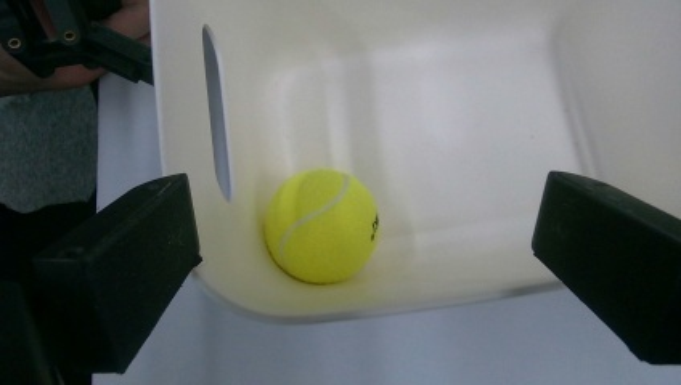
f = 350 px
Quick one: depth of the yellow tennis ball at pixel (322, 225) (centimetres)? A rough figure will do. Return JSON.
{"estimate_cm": 18}
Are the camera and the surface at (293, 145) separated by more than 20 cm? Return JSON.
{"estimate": true}
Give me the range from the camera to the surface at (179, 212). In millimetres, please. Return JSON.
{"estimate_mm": 82}
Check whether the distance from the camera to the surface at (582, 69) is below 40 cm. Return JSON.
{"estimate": true}
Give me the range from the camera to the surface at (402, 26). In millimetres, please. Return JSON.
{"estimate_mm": 249}
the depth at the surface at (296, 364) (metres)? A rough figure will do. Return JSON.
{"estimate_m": 0.23}
